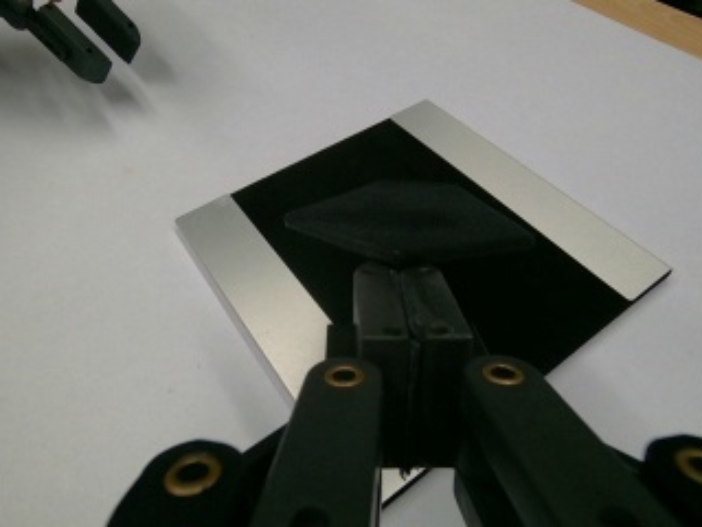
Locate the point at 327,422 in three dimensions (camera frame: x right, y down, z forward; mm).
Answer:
(-3, 20, 61)

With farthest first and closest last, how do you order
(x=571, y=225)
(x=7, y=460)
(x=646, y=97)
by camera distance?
(x=646, y=97)
(x=571, y=225)
(x=7, y=460)

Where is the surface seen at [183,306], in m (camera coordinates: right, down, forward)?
(-0.070, 0.018, 0.201)

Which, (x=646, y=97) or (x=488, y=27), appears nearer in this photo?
(x=646, y=97)

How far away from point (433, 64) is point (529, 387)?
0.916ft

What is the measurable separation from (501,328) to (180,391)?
125 millimetres

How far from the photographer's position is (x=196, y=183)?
246 mm

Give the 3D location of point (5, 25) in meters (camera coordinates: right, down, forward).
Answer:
(-0.253, -0.175, 0.349)

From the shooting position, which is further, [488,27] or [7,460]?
[488,27]

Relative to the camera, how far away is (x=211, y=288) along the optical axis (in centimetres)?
20.6

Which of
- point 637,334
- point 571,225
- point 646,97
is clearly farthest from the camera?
point 646,97

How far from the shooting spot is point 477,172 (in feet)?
0.797

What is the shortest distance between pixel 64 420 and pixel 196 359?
0.050 m

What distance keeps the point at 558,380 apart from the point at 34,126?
30.8 cm

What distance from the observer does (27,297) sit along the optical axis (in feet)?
0.679

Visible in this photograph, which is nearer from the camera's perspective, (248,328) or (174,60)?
(248,328)

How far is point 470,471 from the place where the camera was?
7.4cm

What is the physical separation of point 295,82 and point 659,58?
0.236 meters

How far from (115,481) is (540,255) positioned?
0.612 ft

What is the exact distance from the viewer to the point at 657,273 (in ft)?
0.660

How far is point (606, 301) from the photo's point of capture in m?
0.194

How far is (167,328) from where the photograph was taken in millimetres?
195

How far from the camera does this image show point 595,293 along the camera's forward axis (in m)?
0.197
